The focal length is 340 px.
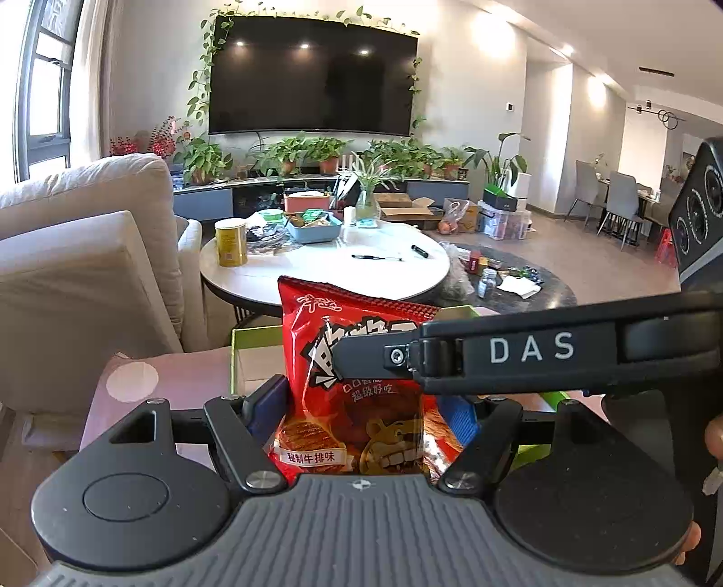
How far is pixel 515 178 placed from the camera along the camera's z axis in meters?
2.620

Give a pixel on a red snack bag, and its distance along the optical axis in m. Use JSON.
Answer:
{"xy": [350, 421], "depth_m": 0.126}

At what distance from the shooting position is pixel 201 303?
706 mm

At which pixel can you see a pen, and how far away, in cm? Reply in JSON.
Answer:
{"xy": [375, 258], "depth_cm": 92.4}

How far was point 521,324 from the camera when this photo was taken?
0.210ft

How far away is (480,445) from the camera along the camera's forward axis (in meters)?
0.071

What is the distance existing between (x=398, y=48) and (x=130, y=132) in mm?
2044

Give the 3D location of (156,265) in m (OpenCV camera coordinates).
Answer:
(-0.318, -0.058, 0.459)

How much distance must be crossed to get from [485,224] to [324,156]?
54.72 inches

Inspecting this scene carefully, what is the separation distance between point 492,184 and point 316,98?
1.681 meters

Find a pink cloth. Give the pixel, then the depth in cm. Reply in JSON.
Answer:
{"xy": [180, 375], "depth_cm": 33.4}

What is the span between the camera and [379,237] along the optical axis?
1.095m

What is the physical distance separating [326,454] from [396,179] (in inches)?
98.47

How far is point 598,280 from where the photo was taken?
7.192ft

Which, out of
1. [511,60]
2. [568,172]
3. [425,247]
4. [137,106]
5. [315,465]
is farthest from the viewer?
[568,172]

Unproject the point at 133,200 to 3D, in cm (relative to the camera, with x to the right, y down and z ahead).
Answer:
(-31.2, -14.1, 37.5)

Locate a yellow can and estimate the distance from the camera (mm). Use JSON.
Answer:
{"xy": [230, 242], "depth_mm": 812}

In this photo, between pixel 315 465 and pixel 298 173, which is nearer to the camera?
pixel 315 465

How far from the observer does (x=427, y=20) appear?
2.020m

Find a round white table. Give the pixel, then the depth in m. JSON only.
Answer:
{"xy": [325, 267], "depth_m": 0.858}

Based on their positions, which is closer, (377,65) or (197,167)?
(197,167)

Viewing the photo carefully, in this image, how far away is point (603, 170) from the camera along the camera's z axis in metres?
3.533
